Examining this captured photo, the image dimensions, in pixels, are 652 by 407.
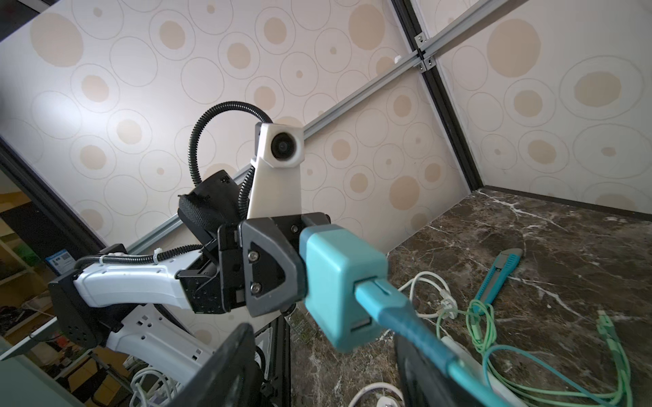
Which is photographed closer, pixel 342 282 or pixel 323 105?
pixel 342 282

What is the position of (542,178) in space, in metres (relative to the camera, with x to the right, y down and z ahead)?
(0.522, -0.051, 0.551)

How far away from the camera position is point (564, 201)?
50.8 centimetres

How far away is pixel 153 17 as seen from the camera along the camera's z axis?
0.554 meters

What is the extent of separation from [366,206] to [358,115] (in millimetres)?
260

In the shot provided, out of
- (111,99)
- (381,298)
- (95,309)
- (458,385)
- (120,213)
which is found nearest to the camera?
(458,385)

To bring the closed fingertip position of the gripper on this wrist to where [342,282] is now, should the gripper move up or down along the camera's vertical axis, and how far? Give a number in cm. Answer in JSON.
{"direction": "up", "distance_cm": 2.0}

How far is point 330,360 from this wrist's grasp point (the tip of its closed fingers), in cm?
49.6

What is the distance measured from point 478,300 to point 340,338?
424 millimetres

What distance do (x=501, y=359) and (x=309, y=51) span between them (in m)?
0.730

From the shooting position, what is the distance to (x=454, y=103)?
0.666 m

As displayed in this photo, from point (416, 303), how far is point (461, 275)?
0.364 feet

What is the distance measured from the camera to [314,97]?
0.643 m

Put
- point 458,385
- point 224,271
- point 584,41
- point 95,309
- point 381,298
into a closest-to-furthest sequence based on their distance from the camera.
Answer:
point 458,385, point 381,298, point 224,271, point 95,309, point 584,41

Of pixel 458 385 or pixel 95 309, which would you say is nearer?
pixel 458 385

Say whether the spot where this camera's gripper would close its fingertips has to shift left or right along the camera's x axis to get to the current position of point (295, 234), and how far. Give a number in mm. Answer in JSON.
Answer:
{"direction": "left", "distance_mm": 24}

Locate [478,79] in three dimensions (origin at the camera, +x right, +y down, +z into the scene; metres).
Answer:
(0.374, -0.279, 0.558)

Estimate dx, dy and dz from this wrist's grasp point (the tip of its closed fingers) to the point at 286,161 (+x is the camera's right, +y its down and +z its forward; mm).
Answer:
(-32, -82, 96)

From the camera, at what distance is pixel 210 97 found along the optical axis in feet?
1.980

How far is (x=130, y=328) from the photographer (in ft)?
1.127

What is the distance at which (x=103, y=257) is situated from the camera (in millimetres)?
319

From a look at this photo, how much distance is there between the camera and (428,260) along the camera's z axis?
0.582 metres

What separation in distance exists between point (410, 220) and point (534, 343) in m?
0.452

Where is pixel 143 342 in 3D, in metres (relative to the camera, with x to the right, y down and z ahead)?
(-0.277, 0.201, 0.347)

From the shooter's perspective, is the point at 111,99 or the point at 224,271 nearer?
the point at 224,271

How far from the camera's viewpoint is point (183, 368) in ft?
1.197
